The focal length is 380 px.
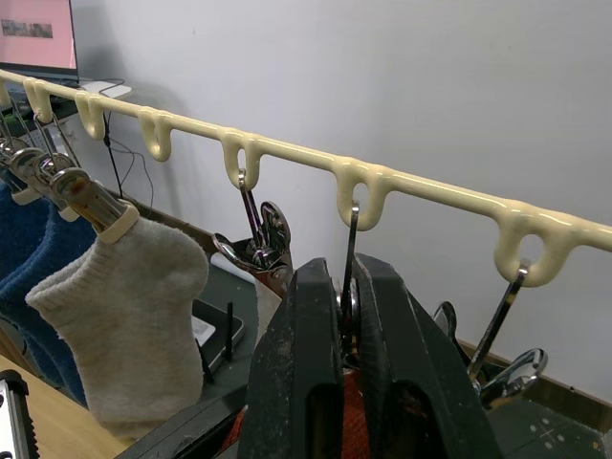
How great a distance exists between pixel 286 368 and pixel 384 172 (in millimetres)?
91

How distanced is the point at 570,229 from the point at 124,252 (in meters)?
0.213

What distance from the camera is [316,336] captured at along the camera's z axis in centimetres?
6.8

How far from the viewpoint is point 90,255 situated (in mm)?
207

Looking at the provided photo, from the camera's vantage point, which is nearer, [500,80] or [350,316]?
[350,316]

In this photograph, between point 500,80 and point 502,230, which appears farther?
point 500,80

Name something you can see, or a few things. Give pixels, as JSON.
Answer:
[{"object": "hanger bar", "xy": [430, 186]}]

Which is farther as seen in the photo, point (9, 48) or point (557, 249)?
point (9, 48)

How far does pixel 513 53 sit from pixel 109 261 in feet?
2.204

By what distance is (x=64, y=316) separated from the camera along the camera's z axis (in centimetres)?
21.1

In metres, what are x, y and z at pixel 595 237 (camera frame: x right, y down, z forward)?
(0.090, 0.003, 0.113)

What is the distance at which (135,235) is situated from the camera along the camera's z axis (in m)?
0.214

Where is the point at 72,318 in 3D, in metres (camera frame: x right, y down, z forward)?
(-0.136, 0.053, 0.214)

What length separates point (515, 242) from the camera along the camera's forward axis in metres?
0.126

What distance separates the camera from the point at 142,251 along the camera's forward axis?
8.63 inches

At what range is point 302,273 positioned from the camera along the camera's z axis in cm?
8.6

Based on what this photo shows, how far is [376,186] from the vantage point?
13.9 cm
